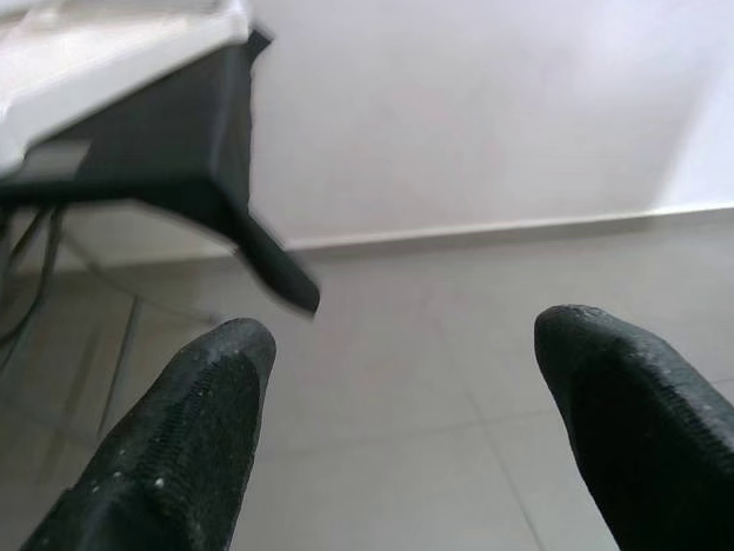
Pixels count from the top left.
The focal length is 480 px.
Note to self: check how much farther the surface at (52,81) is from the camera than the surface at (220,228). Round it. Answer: 6 cm
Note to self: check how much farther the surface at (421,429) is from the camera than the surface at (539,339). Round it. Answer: 84 cm
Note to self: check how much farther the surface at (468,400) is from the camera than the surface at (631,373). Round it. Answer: 93 cm
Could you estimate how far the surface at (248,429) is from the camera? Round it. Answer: 8 cm
